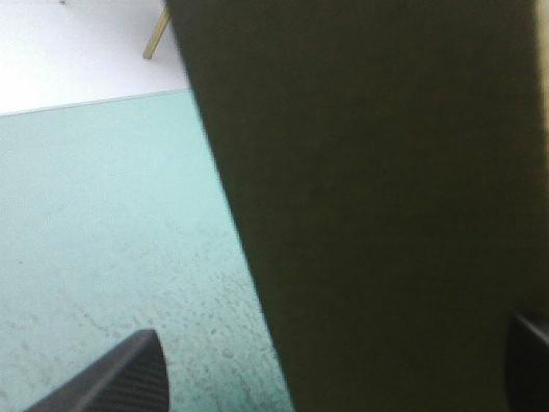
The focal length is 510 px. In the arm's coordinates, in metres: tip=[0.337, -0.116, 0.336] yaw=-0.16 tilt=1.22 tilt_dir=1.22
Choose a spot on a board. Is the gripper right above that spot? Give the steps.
Board: pixel (385, 207)
Going straight down, the gripper lands: below the picture
Offset right in the picture ≈ 0.002 m
Offset up in the picture ≈ 0.028 m
Picture right, in the arm's axes = (cos(yaw), sin(yaw)) = (cos(-0.16), sin(-0.16)) = (0.987, -0.159)
Picture up, in the arm's axes = (-sin(yaw), cos(yaw)) = (0.159, 0.987)
Move = offset right × picture right + offset up × picture up = 0.002 × (0.987, -0.159) + 0.028 × (0.159, 0.987) = (0.006, 0.027) m
Goal = tip + move = (0.337, -0.116) + (0.006, 0.027) = (0.343, -0.089) m
Distance to move = √(0.006² + 0.027²) = 0.028 m
Lined up (within 0.02 m)? 0.028 ≥ 0.02, so no
